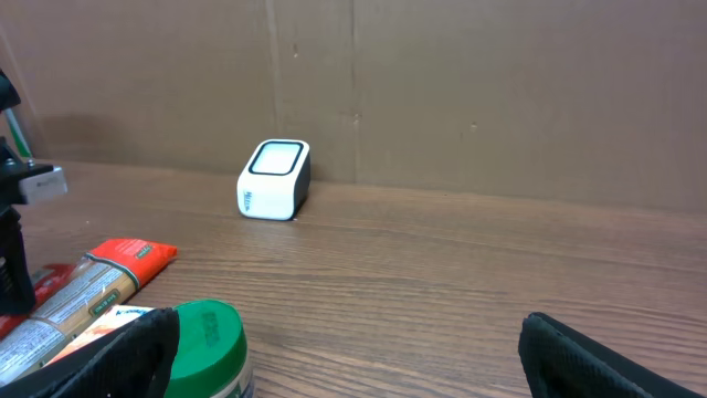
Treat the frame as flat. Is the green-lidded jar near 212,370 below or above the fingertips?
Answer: below
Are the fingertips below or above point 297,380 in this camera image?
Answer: above
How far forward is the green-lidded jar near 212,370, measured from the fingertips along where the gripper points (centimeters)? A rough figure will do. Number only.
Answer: 8
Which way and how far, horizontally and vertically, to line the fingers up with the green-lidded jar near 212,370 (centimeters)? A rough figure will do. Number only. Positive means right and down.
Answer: [-8, 11]
